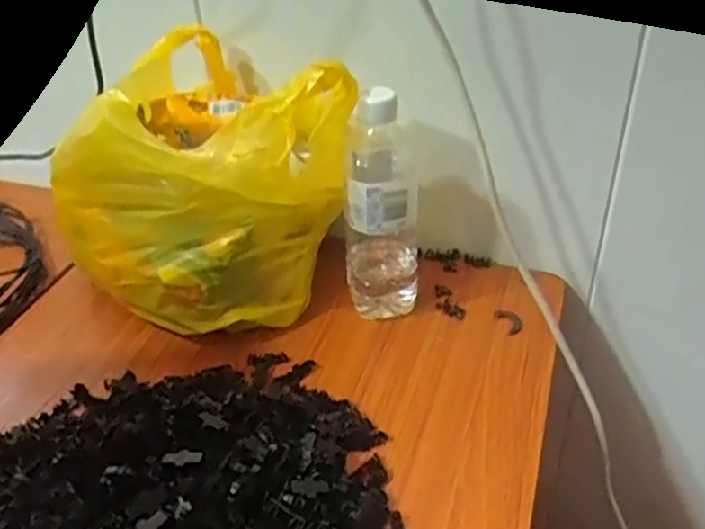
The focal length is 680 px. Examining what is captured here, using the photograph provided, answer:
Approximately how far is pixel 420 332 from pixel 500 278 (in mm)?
99

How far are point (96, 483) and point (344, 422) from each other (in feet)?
0.634

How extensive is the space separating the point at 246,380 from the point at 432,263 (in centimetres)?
24.2

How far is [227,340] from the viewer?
2.103 ft

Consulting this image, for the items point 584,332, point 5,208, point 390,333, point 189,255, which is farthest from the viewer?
point 5,208

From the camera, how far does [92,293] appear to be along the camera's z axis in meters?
0.699

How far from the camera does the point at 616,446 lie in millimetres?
822

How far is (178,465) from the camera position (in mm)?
440

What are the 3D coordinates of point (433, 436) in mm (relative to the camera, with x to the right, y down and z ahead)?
(65, 137, 542)

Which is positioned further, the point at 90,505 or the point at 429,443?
the point at 429,443

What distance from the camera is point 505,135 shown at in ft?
2.252

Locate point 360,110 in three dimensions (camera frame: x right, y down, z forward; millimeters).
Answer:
(6, -129, 569)

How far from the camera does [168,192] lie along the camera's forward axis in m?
0.552

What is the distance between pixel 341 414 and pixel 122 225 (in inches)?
9.67

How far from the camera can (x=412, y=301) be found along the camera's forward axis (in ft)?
2.195

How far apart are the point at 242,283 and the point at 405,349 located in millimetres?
164

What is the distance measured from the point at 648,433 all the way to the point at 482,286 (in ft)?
1.037

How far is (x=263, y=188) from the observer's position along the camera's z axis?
1.748 feet

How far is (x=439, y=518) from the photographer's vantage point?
1.574 ft

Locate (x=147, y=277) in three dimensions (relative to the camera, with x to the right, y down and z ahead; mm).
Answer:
(-180, 11, 595)

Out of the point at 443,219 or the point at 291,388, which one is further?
the point at 443,219

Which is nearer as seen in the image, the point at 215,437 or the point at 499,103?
the point at 215,437

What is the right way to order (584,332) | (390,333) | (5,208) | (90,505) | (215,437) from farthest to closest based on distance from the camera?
(5,208)
(584,332)
(390,333)
(215,437)
(90,505)
